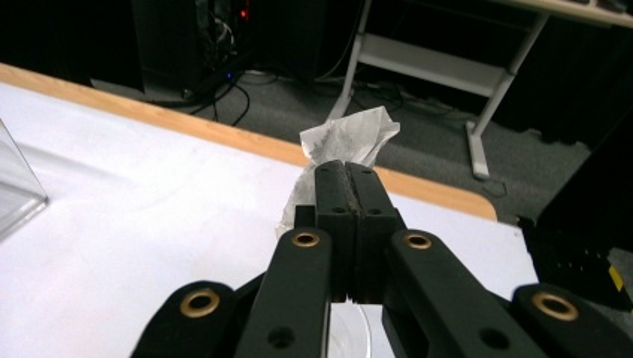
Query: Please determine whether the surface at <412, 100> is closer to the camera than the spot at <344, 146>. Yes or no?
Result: No.
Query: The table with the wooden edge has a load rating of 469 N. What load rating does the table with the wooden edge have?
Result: 469 N
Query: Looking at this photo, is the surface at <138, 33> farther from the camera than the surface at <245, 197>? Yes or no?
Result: Yes.
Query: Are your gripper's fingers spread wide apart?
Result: No, the fingers are closed together.
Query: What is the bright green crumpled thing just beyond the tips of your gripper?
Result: The crumpled thing beyond your gripper tips is whitish, not bright green.
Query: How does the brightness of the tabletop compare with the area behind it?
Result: The tabletop is brightly lit, while the area behind it is much darker.
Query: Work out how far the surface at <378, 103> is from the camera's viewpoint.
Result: About 1.940 m.
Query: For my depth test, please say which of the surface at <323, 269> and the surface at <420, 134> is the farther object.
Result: The surface at <420, 134>.
